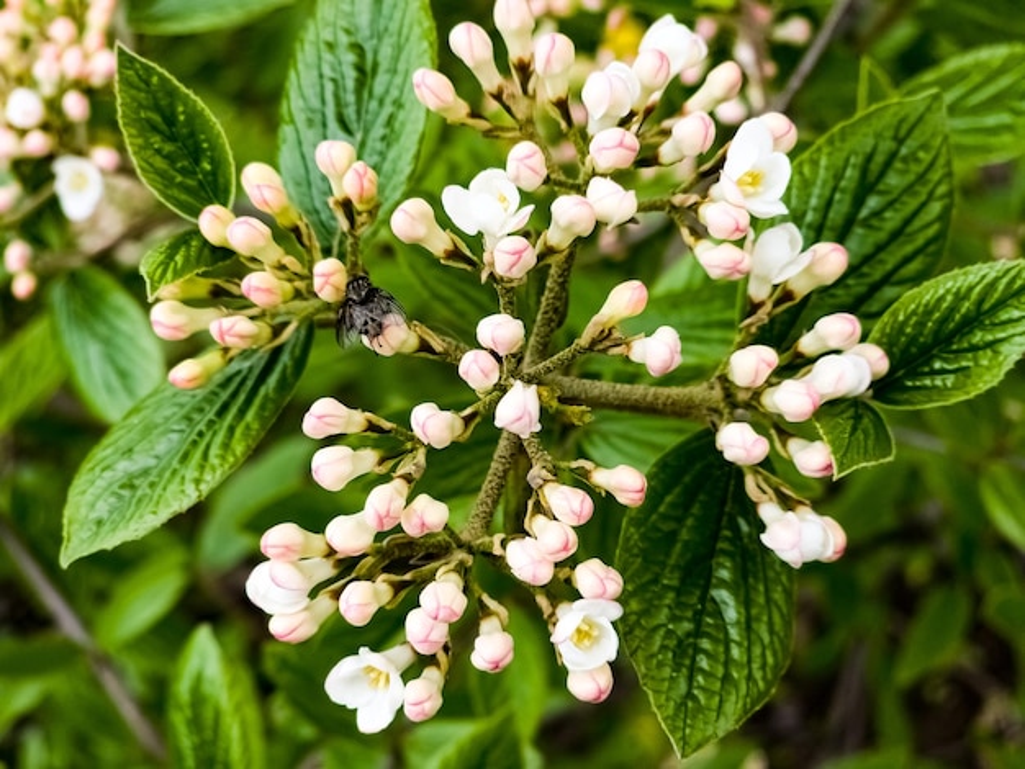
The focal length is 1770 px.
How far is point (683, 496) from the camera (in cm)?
22.5
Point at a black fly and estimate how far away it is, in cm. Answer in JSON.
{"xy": [365, 311], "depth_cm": 20.8}
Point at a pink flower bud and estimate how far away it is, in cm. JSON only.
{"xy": [341, 465], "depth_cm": 21.1}
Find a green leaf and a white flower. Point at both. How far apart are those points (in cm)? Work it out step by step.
Green leaf: pixel (701, 598), depth ≈ 22.2 cm
White flower: pixel (755, 172), depth ≈ 21.2 cm
Gap across the image ≈ 5.3 cm
Depth gap = 22.2 − 21.2 = 1.0 cm
Total distance = √(gap across the image² + depth gap²) = √(5.3² + 1.0²) = 5.4 cm
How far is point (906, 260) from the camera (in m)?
0.236
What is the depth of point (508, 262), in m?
0.204
